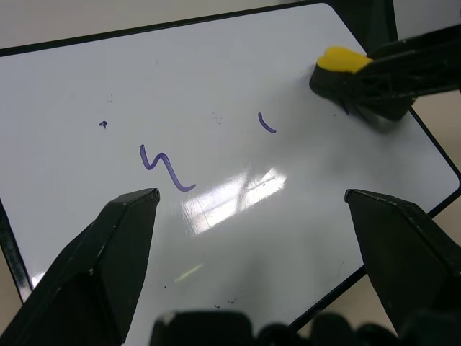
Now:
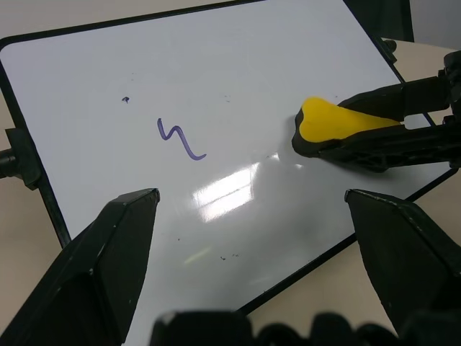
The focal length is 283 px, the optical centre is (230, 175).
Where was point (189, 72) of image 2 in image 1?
[175, 91]
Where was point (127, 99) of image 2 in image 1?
[104, 123]
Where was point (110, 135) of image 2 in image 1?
[85, 166]
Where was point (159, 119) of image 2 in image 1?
[142, 145]
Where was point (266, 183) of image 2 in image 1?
[264, 214]
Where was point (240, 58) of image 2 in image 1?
[230, 75]
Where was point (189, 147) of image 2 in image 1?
[176, 177]
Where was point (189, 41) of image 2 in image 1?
[174, 57]
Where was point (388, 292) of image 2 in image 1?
on the gripper
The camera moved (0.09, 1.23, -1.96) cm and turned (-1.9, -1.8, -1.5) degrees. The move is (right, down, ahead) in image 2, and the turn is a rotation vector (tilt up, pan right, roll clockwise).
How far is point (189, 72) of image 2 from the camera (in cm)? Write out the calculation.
Same point in image 1: (175, 91)
Lens distortion: small
Without the rotation = (175, 91) rotated by (1.9, 1.8, 1.5) degrees = (186, 80)
Parallax in y = 80 - 72 = 8 px, too small to triangulate
Depth ≈ 19.2 cm
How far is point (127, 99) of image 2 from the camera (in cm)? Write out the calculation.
Same point in image 1: (104, 123)
Lens distortion: small
Without the rotation = (104, 123) rotated by (1.9, 1.8, 1.5) degrees = (115, 111)
Parallax in x = 115 - 127 = -12 px
Pixels from centre = 115 - 230 = -115 px
Depth = (focal length * move right - pixels from centre * move ahead) / parallax = (283 * 0.09 - (-115) * (-1.96)) / (-12) = (25.47 - 225.4) / (-12) = -199.93 / (-12) = 16.7 cm
